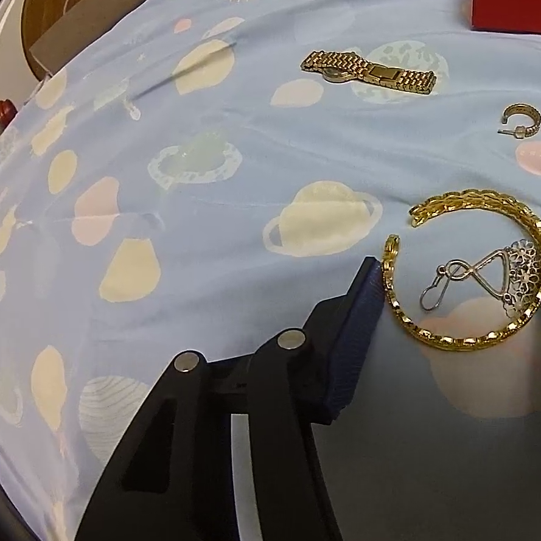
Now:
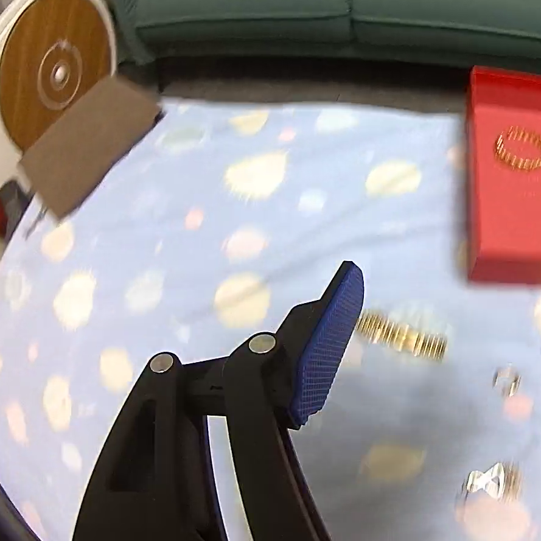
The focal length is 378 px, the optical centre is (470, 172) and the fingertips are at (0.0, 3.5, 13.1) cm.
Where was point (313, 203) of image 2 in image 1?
out of view
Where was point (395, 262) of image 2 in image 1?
[385, 13]
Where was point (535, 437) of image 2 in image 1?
out of view
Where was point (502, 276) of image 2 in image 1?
[514, 22]
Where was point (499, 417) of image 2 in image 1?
[511, 165]
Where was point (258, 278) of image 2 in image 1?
[227, 43]
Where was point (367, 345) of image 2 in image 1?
[334, 82]
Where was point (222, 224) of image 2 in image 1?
[209, 21]
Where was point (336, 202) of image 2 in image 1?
out of view
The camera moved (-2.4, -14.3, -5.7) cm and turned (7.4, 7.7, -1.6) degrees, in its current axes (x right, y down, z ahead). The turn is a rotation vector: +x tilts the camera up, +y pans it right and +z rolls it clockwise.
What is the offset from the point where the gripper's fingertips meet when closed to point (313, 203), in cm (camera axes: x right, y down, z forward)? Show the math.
In image 1: out of view, so can't triangulate
Estimated depth ≈ 30.8 cm
Right of the camera ≈ -13.7 cm
Down from the camera ≈ 2.7 cm
Offset = (right, down, depth) − fingertips = (-13.7, 2.7, 30.8) − (0.0, 3.5, 13.1) = (-13.7, -0.8, 17.7) cm
Between the fingers? no
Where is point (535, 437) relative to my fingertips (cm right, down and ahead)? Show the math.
In image 1: out of view, so can't triangulate
Estimated depth ≈ 20.1 cm
Right of the camera ≈ 4.3 cm
Down from the camera ≈ 17.4 cm
Offset = (right, down, depth) − fingertips = (4.3, 17.4, 20.1) − (0.0, 3.5, 13.1) = (4.3, 13.9, 7.0) cm
Between the fingers? no
